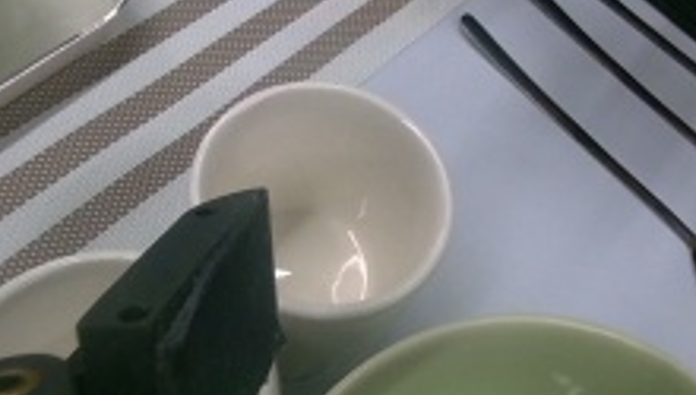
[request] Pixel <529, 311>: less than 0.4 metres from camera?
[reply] yes
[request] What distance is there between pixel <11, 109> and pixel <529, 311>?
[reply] Around 0.184 metres.
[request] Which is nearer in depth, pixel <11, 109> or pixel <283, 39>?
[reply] Closer: pixel <11, 109>
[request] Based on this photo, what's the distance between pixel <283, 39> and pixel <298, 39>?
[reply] About 0.006 metres.
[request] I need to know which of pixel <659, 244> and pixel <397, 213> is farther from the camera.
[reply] That would be pixel <659, 244>.
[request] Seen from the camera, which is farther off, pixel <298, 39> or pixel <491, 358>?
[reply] The more distant is pixel <298, 39>.
